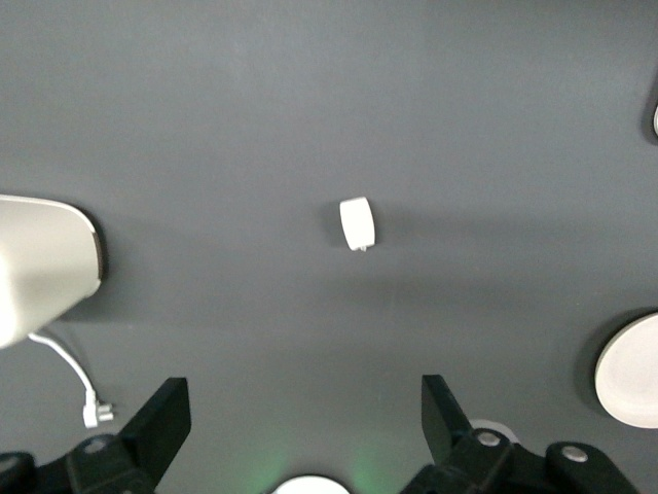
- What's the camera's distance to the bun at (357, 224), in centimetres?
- 49.5 centimetres
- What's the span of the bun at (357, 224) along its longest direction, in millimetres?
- 65 millimetres
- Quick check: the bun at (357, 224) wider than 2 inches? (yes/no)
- no
